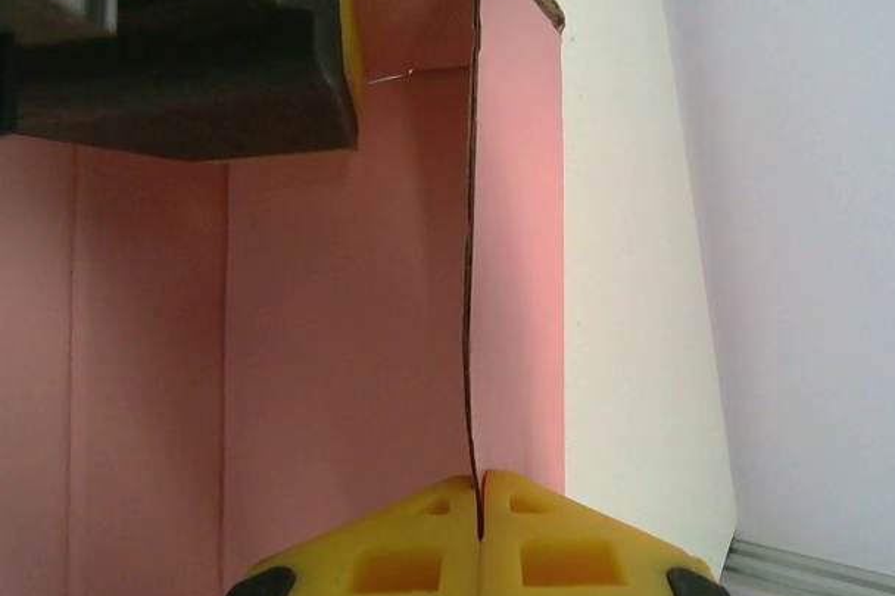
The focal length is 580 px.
Distance from the fingertips to the paper box at (240, 342): 3.8 inches.
